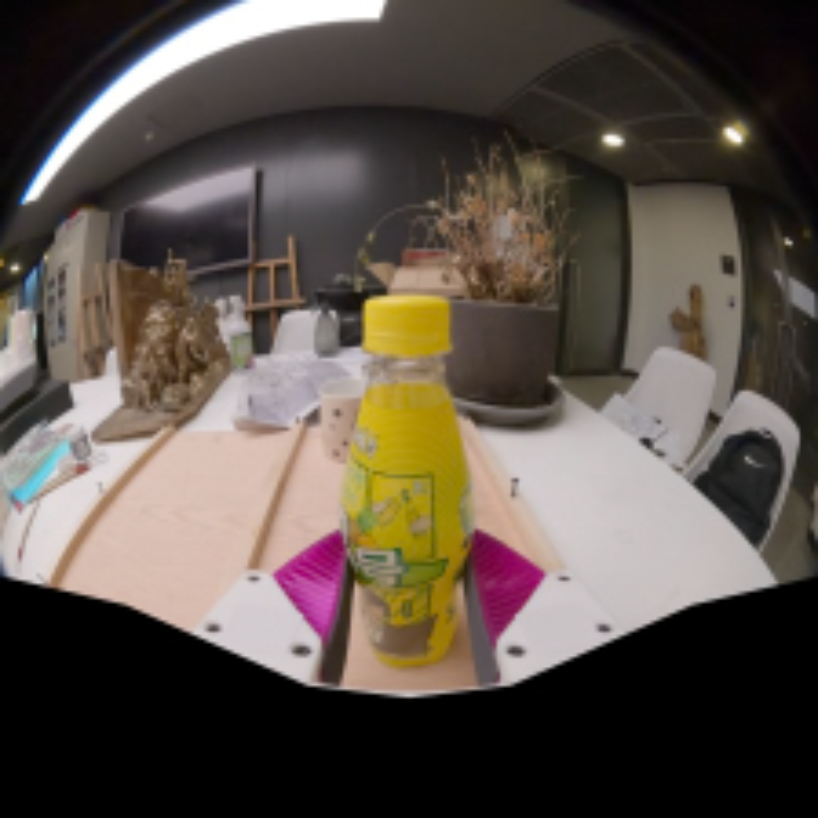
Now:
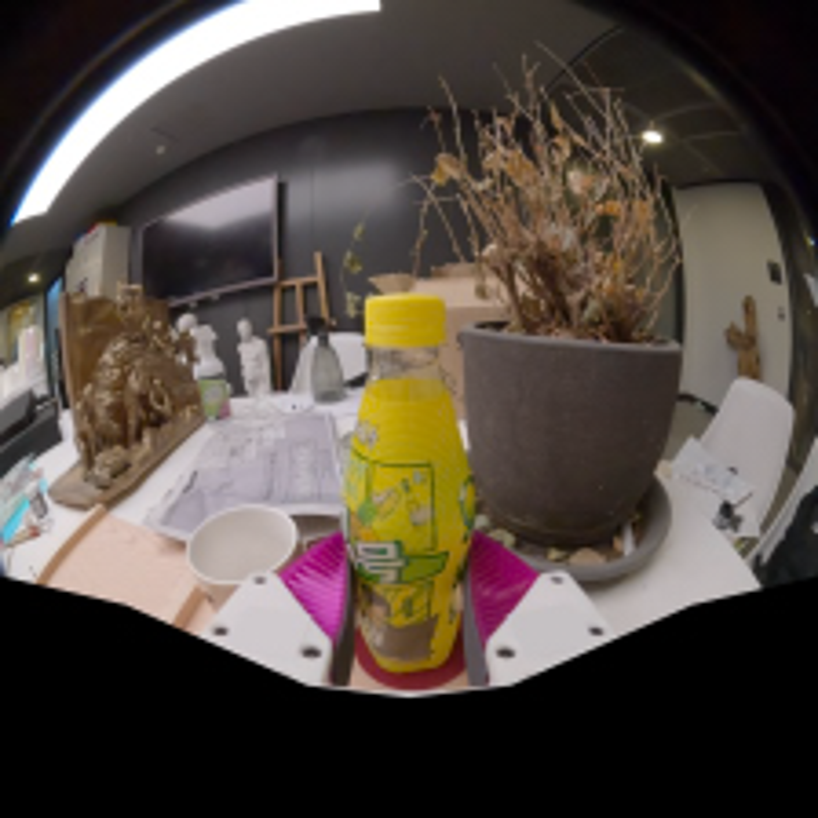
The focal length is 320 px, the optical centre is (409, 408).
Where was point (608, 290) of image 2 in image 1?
[514, 280]
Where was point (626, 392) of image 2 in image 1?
[519, 325]
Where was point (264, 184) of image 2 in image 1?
[242, 172]
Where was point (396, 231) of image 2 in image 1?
[362, 219]
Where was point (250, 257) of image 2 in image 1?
[226, 240]
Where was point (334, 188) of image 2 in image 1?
[307, 177]
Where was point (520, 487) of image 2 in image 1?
[472, 374]
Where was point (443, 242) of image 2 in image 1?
[404, 229]
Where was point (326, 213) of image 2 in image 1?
[299, 201]
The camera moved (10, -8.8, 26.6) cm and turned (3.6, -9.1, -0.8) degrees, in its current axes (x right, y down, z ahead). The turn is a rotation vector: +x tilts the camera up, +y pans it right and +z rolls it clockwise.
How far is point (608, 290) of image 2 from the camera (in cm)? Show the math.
Same point in image 1: (514, 280)
Lens distortion: too large to triangulate
Depth ≈ 21.1 cm
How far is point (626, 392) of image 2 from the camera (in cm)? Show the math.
Same point in image 1: (519, 325)
Lens distortion: too large to triangulate
Depth ≈ 18.4 cm
